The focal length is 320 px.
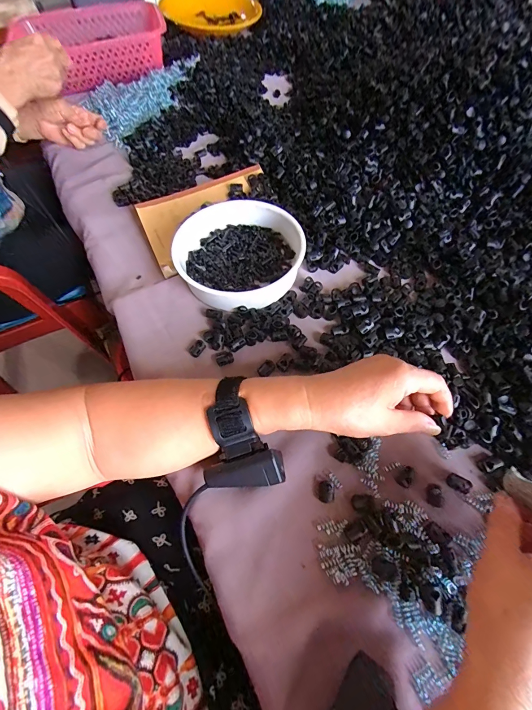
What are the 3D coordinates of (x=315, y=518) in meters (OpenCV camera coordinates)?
(0.046, 0.153, 0.301)

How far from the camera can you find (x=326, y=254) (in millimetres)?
429

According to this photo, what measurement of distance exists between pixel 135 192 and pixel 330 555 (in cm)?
57.5

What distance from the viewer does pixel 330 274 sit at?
0.430 meters

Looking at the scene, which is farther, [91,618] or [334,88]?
[334,88]

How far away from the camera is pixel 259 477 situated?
11.20 inches

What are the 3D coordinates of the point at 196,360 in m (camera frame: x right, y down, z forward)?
(-0.081, 0.007, 0.377)

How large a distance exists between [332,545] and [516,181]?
0.511m

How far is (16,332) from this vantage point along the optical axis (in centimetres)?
66.0

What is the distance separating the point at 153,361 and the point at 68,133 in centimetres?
47.4

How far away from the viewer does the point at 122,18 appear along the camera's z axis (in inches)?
27.19

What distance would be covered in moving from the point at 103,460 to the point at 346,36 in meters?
0.907

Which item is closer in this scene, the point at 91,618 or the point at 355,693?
the point at 91,618

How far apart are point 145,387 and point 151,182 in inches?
15.79

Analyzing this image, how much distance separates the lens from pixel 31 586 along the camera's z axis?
18.9 centimetres

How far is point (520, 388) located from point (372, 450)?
0.169 metres

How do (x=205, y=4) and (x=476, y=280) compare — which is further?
(x=205, y=4)

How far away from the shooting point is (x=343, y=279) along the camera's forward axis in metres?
0.426

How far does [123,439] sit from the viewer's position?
0.936ft

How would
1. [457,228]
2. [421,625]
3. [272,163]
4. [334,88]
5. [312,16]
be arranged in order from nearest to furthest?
[421,625] → [457,228] → [272,163] → [334,88] → [312,16]

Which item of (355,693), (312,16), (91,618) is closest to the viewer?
(91,618)

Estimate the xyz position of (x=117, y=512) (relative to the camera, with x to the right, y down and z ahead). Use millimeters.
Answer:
(-175, 186, 379)

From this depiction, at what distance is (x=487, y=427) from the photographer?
0.328m
